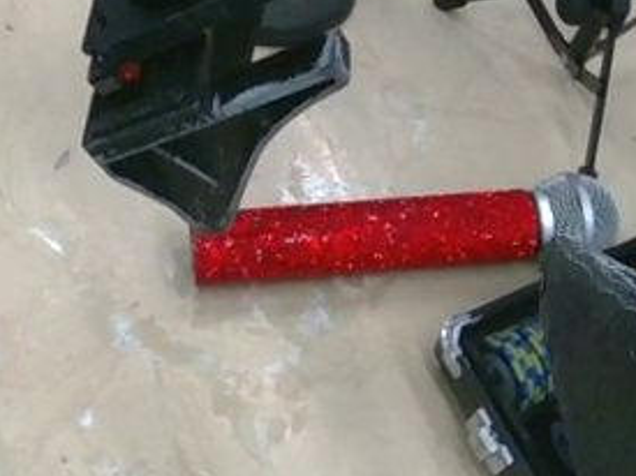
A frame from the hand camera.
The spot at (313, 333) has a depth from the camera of 21.2 inches.
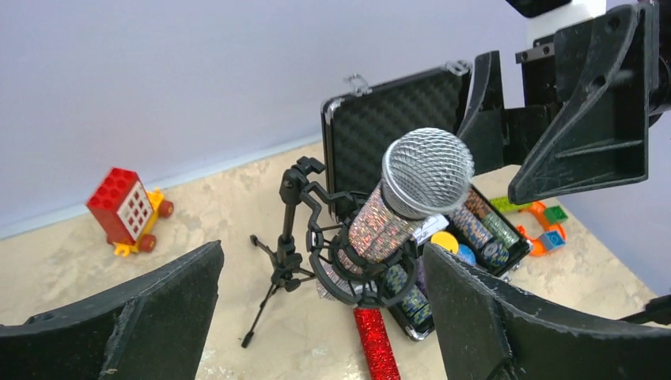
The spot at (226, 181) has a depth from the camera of 24.3 inches.
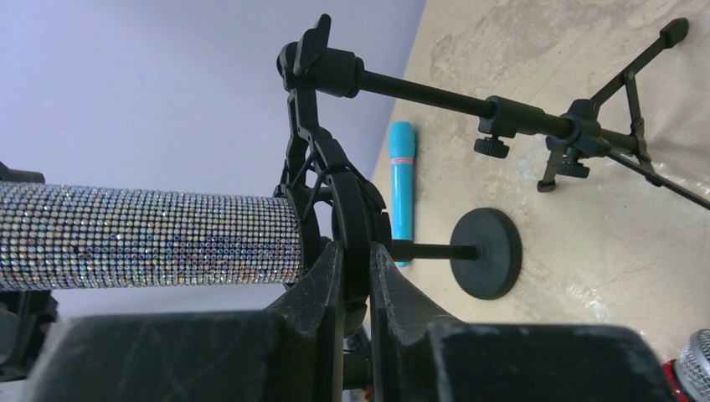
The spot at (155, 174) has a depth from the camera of 26.3 inches.
